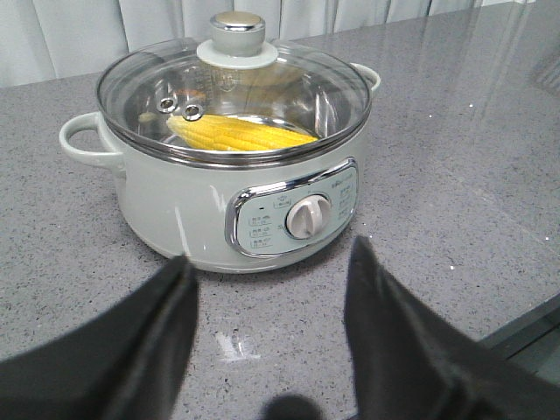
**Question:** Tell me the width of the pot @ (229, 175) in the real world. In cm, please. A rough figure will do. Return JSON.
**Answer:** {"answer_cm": 25}

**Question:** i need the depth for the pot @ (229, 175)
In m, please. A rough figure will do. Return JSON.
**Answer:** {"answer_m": 0.30}

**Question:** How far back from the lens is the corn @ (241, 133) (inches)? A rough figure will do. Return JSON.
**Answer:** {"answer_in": 16}

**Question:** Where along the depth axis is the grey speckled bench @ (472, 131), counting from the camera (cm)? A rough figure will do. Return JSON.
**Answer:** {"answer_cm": 60}

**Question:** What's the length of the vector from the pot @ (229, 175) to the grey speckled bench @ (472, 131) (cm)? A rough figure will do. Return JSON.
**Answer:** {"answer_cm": 43}

